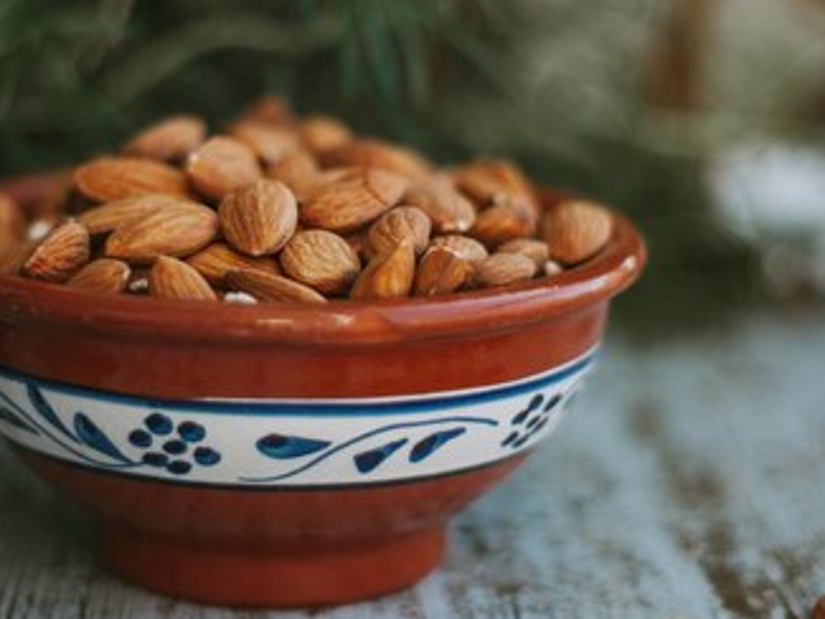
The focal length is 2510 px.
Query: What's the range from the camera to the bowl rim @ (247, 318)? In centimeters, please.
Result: I'd say 44.5 cm.
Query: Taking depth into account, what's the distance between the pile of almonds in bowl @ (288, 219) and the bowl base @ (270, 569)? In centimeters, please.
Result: approx 6.8 cm
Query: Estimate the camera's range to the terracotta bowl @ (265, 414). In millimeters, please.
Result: About 453 mm.
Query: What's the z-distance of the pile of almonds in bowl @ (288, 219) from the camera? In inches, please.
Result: About 18.7 in.
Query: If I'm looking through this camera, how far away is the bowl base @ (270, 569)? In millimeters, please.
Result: 485 mm or so.
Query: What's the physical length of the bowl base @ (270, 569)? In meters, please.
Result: Somewhere around 0.064 m.
